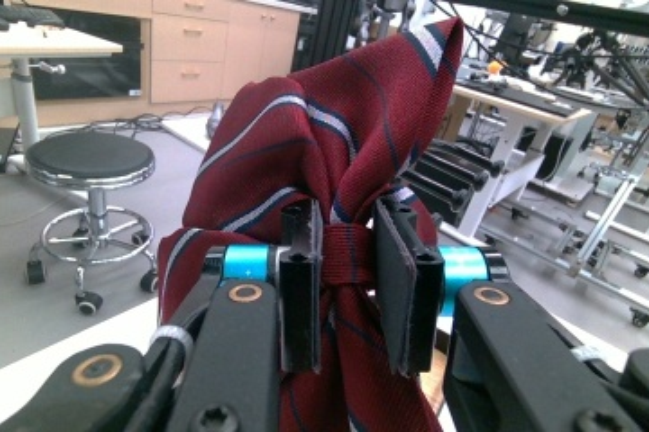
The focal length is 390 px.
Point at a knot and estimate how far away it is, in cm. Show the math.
Location: (348, 238)
Edge pixels: (347, 224), (347, 283)
Size in the image = 283 - 224 = 59 px
True size ≈ 1.6 cm
Distance = focal length × true size / size in the image = 390 × 1.6 / 59 = 10.6 cm
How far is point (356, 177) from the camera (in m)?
0.107
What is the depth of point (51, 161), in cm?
98.7
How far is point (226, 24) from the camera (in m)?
2.664
